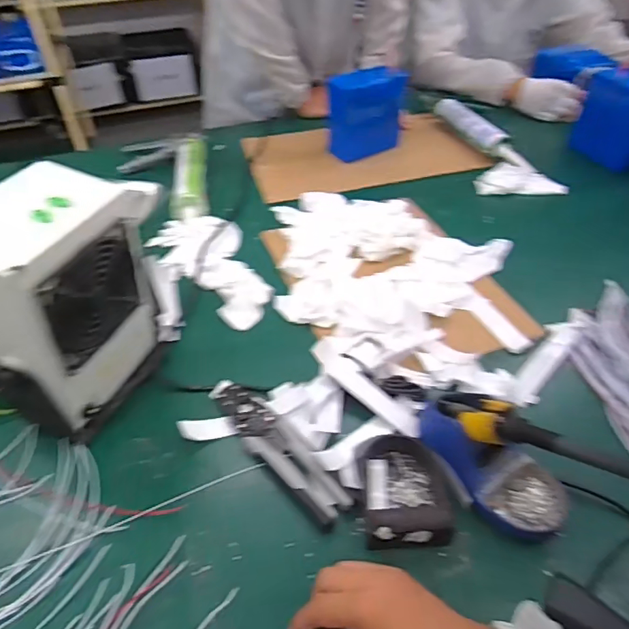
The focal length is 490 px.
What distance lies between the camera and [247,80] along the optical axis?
44.51 inches

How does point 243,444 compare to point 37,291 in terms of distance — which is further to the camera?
point 243,444

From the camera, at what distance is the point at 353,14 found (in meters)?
1.00

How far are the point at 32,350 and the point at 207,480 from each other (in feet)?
0.67

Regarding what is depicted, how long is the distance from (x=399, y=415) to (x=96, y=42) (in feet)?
8.16

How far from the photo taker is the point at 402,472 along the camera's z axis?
0.49 metres

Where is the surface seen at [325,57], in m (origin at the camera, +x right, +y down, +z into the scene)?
(0.024, -0.544, 1.047)

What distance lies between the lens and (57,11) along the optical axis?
194.7cm

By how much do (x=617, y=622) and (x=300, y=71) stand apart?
1.05 metres

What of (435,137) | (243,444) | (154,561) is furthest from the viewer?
(435,137)

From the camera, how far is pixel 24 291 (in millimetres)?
381

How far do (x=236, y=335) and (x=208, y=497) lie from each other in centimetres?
22.3

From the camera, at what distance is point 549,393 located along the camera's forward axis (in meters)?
0.56

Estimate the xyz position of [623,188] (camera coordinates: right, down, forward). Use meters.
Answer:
(0.555, -0.227, 0.888)

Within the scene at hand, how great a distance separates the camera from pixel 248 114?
3.855 feet

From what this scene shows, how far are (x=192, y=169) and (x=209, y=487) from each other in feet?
1.84

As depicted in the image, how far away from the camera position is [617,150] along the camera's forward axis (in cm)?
87.6

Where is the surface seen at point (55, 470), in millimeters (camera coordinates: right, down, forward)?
(-262, 158, 500)

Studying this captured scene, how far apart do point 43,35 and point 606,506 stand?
6.474ft

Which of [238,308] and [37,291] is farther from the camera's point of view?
[238,308]

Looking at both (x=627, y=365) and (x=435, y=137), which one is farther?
(x=435, y=137)

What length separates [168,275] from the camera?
0.72 meters

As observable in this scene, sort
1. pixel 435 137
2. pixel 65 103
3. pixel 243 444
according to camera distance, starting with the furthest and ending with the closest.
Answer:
1. pixel 65 103
2. pixel 435 137
3. pixel 243 444
